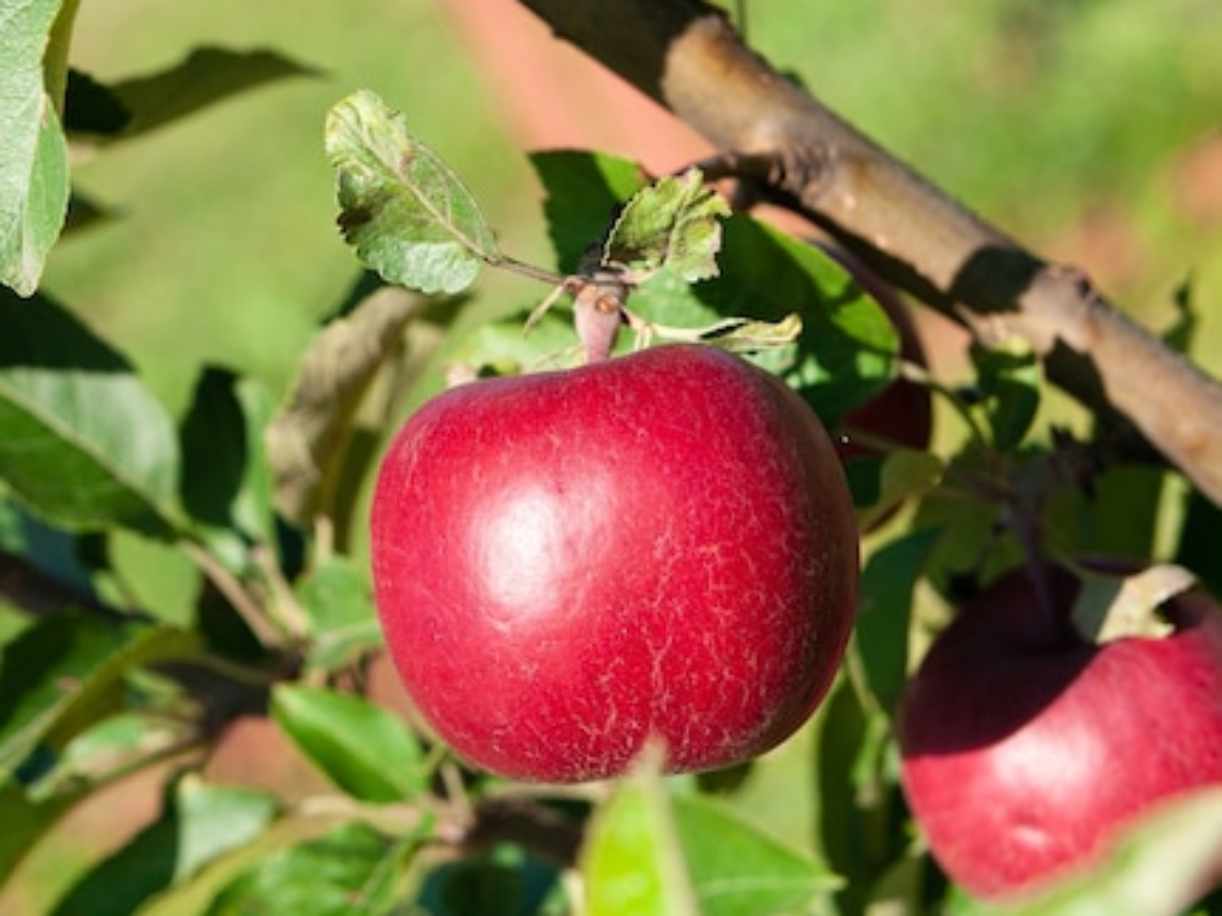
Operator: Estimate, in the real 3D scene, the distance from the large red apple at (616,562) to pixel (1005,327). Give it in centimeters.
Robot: Around 12.6 cm, point to point.
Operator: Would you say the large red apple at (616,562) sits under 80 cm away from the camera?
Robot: Yes.
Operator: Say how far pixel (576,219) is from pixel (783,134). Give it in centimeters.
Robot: Around 4.1 cm.
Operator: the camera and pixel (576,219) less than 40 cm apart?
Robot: No.
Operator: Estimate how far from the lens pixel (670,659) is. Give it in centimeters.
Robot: Estimated at 59.2 cm.
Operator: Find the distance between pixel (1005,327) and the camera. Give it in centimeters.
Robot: Depth: 68.0 cm.
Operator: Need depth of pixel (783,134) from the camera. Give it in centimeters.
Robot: I'd say 66.6 cm.
